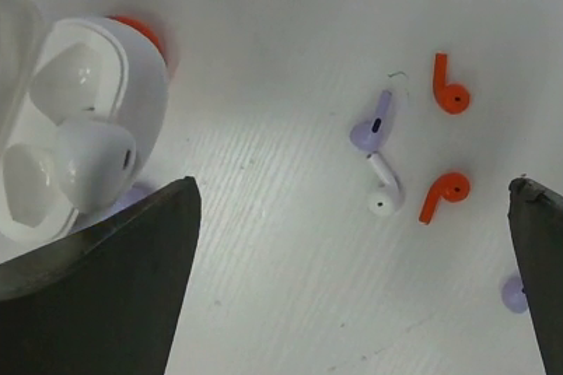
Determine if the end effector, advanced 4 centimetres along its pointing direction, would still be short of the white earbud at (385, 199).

Yes.

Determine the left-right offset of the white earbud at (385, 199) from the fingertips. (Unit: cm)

Right 1.6 centimetres.

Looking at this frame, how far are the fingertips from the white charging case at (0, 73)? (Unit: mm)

86 millimetres.

